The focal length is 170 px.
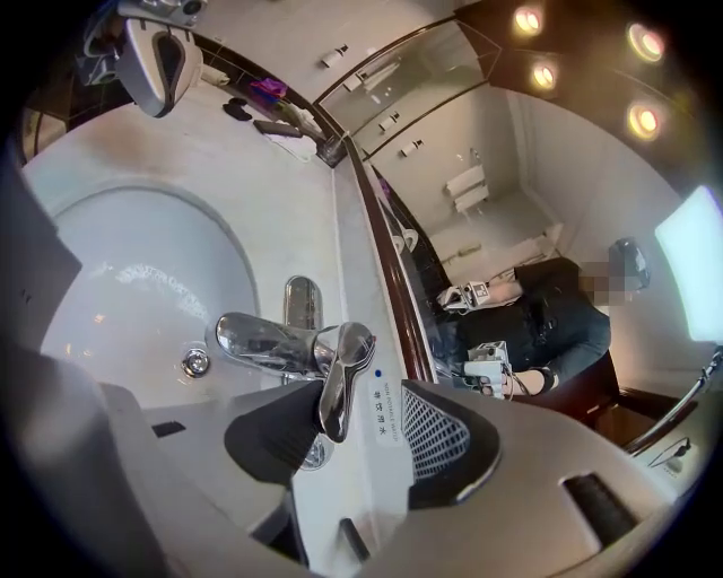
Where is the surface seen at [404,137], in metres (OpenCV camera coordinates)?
(0.292, -1.075, 0.927)

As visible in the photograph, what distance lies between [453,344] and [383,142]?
1.355 meters

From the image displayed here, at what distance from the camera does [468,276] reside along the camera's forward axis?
153.7 centimetres

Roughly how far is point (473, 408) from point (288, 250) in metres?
0.310

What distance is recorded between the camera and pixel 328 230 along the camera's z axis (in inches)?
15.95

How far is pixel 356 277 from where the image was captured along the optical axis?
0.330m

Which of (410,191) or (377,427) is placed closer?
(377,427)

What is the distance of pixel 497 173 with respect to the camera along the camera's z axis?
112.8 cm

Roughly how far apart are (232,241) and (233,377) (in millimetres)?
188

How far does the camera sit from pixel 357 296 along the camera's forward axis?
1.022 feet

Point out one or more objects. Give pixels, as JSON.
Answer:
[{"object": "faucet lever", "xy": [337, 383]}]

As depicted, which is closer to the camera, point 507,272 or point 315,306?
point 315,306

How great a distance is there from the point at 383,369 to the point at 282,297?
17.9 centimetres

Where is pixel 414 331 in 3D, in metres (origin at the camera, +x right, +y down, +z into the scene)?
(0.069, 0.054, 0.222)

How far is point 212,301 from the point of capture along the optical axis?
0.171 metres

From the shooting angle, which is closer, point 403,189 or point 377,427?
point 377,427

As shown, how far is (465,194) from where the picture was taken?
1.286m

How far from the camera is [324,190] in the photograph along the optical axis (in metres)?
0.494
